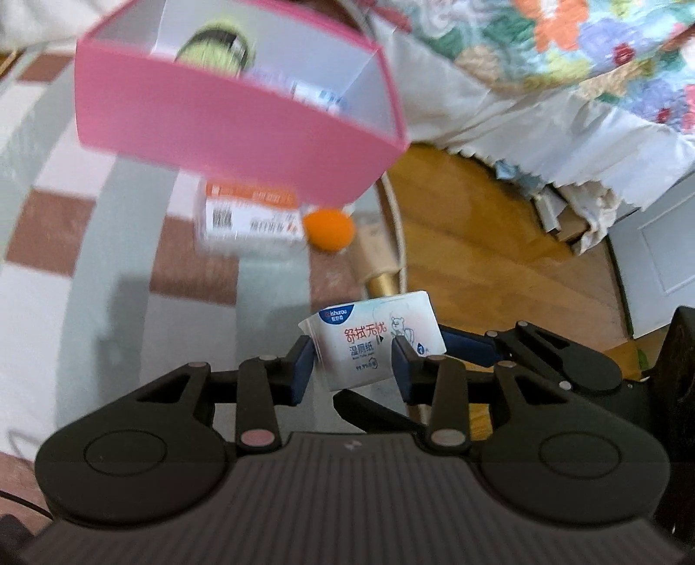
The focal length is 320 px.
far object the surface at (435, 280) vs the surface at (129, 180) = surface at (435, 280)
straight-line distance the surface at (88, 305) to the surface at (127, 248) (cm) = 5.4
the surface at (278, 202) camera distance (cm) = 25.6
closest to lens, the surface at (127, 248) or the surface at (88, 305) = surface at (88, 305)
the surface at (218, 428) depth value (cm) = 18.8
